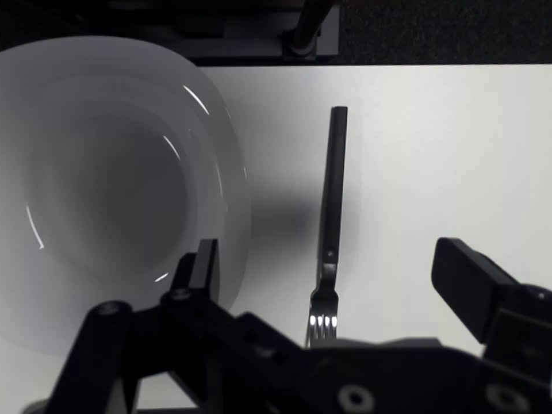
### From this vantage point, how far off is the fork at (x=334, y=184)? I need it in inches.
~11.6 in

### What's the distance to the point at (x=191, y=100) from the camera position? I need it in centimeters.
~26.8 cm

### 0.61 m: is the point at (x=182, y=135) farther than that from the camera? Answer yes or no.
no

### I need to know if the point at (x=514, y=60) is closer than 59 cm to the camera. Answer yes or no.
no

